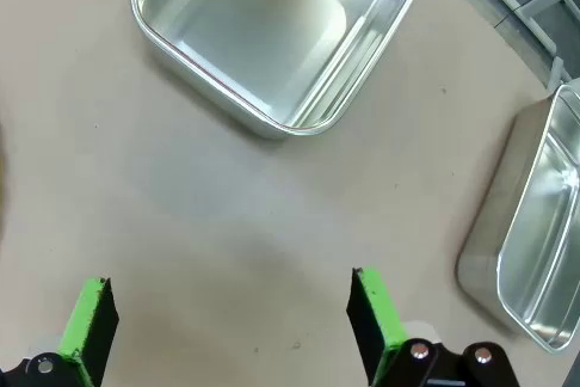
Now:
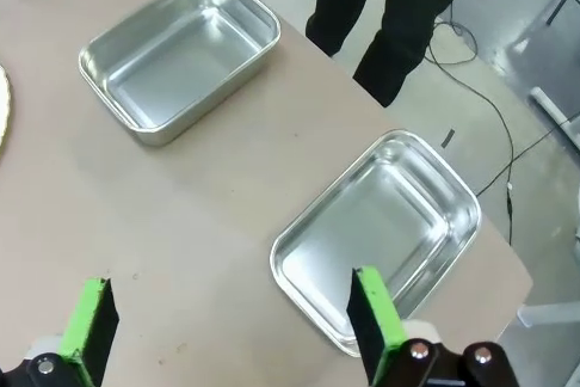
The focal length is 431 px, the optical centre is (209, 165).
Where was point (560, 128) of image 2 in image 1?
[514, 13]
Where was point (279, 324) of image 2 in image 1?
[465, 335]
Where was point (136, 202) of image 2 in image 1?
[270, 235]
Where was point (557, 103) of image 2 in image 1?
out of view
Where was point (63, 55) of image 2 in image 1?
[59, 1]
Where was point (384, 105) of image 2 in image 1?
hidden
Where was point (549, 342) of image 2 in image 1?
hidden
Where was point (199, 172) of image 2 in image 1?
[348, 167]
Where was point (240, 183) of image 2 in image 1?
[401, 171]
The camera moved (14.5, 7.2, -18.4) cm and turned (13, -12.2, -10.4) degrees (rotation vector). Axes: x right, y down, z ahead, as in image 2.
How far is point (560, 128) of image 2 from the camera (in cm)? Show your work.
In image 1: (514, 13)
Lens distortion: too large to triangulate
Estimated depth ≈ 133.2 cm
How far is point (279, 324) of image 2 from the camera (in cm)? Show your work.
In image 1: (465, 335)
Lens distortion: too large to triangulate
Estimated depth ≈ 36.6 cm
